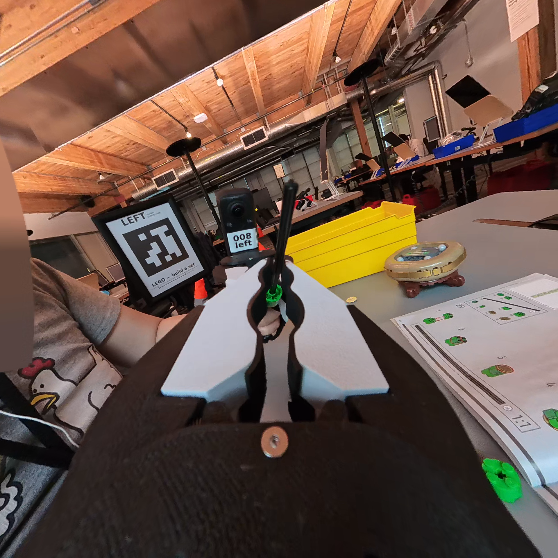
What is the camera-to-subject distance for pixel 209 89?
4.669 m

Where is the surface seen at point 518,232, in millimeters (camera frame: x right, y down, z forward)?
(403, -77, 394)

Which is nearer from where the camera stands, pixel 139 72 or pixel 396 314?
pixel 396 314

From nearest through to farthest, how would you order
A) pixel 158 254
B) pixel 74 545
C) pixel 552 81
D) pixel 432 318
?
pixel 74 545, pixel 432 318, pixel 158 254, pixel 552 81

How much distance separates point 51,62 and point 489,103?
3.949m

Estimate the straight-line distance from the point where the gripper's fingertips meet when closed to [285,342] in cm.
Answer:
23.7

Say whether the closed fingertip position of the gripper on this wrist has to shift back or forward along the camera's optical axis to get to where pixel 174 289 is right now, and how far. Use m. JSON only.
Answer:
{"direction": "forward", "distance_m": 0.667}

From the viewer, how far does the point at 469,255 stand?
387 millimetres

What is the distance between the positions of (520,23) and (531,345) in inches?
150.47

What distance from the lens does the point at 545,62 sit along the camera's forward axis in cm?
221.2

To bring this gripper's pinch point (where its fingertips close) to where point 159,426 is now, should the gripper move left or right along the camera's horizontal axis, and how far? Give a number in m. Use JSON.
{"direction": "left", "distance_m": 0.027}

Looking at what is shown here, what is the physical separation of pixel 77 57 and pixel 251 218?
11.612 ft

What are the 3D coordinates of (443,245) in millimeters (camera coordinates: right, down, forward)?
(234, -48, 334)

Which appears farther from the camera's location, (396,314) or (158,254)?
(158,254)

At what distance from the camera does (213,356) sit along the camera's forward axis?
0.073 meters

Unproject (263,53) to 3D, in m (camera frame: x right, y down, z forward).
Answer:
(-0.286, -4.075, 4.233)

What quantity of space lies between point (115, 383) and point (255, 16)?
318.9 centimetres

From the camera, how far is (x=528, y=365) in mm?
182

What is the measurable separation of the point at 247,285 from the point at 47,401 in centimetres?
31.0

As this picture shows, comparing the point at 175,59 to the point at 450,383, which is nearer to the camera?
the point at 450,383

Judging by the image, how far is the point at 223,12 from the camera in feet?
7.176

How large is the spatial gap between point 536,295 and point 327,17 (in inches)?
197.27

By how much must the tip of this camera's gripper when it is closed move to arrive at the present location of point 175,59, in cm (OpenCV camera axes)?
(-102.3, -217.0, 217.5)

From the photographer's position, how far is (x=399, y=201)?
4096 mm

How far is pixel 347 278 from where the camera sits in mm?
477

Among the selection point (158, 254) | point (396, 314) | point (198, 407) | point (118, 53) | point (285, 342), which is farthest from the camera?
point (118, 53)

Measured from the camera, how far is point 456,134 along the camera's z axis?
248.0cm
